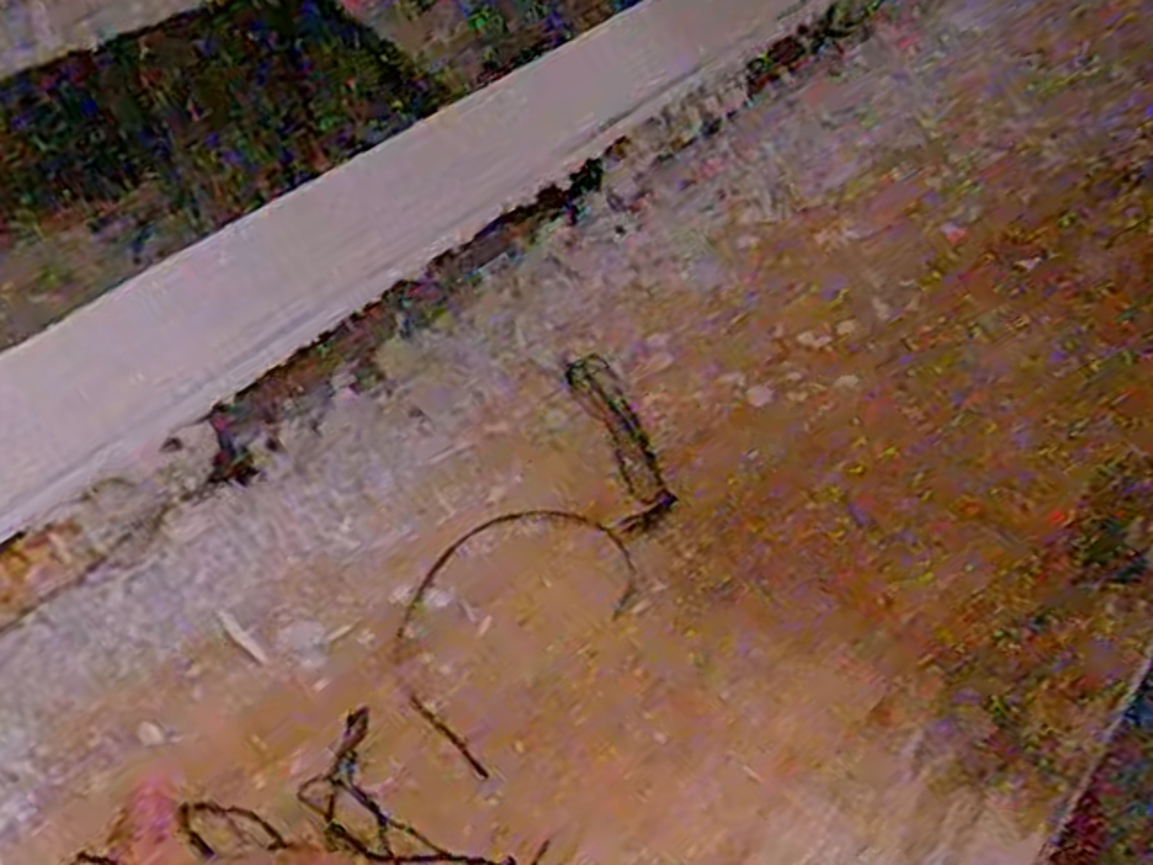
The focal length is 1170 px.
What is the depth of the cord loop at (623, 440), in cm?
68.2
